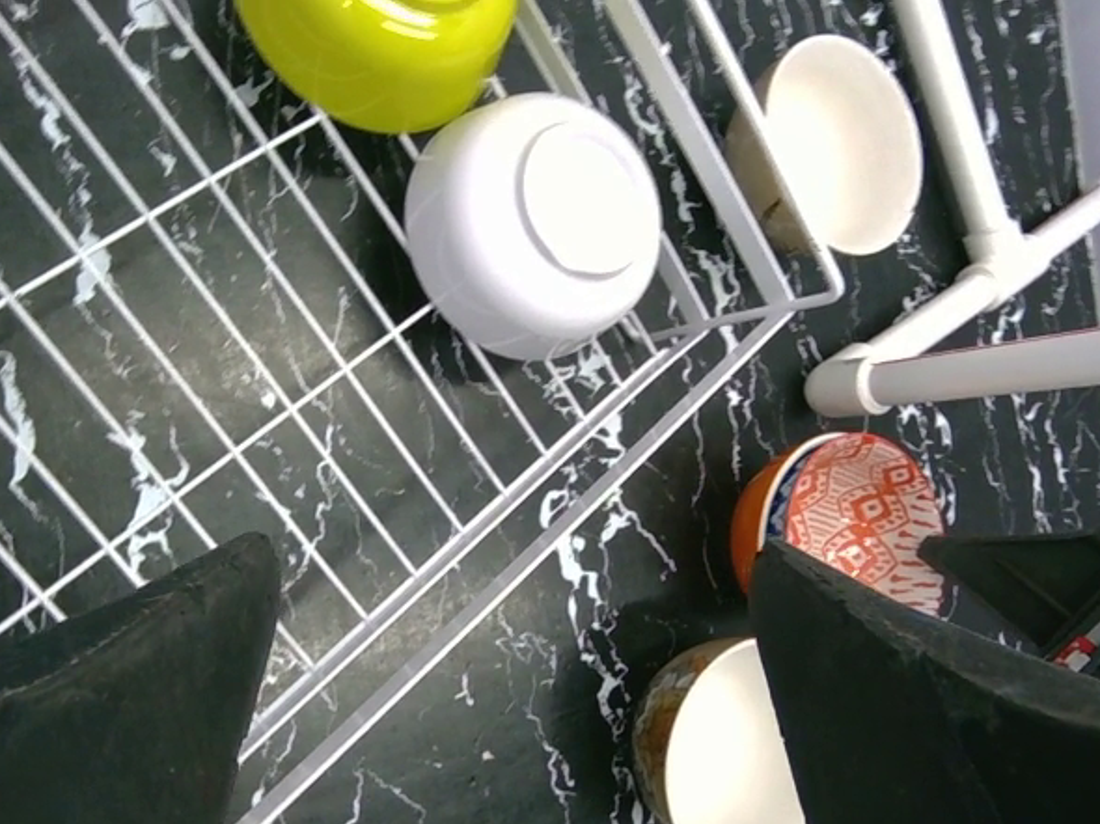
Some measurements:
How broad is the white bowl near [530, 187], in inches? 3.9 inches.
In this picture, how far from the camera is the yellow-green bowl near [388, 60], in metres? 0.288 metres.
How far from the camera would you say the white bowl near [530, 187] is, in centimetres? 29.4 centimetres.
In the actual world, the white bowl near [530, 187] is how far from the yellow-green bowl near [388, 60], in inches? 2.7 inches.
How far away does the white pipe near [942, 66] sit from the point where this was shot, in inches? 20.6 inches.
